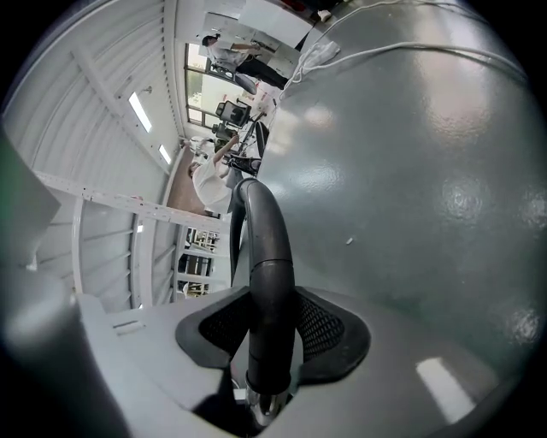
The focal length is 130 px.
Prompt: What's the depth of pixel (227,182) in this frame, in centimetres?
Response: I'd estimate 134.7 centimetres.

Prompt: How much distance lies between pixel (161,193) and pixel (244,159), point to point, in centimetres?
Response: They're about 541.5 centimetres apart.

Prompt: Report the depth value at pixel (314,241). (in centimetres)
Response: Pixel (314,241) sits about 18.4 centimetres away.

